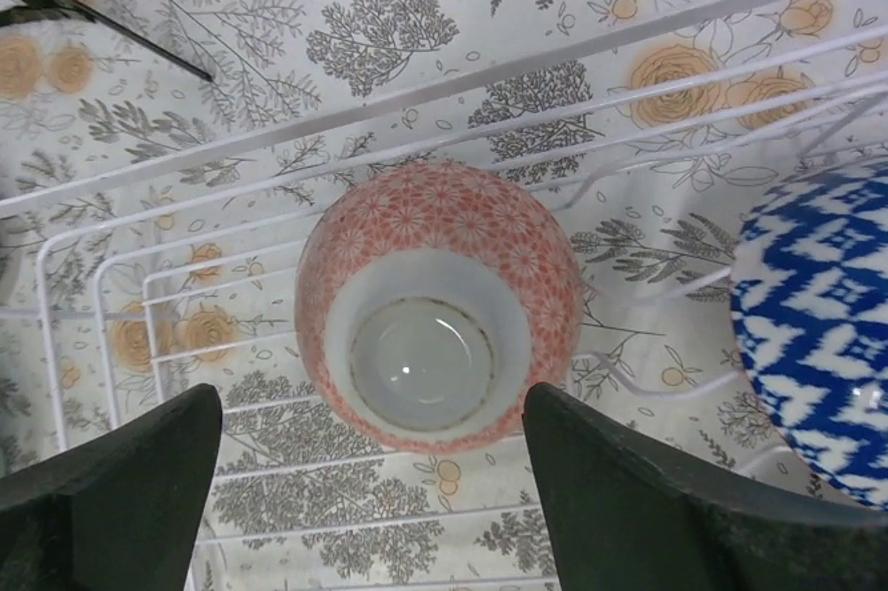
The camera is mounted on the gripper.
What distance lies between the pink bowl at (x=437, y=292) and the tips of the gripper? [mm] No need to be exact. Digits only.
45

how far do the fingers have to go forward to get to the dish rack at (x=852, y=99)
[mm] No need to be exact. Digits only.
142

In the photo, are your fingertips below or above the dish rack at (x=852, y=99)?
below

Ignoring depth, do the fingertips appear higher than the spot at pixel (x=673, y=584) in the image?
yes

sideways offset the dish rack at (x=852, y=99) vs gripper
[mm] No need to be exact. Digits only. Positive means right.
+199

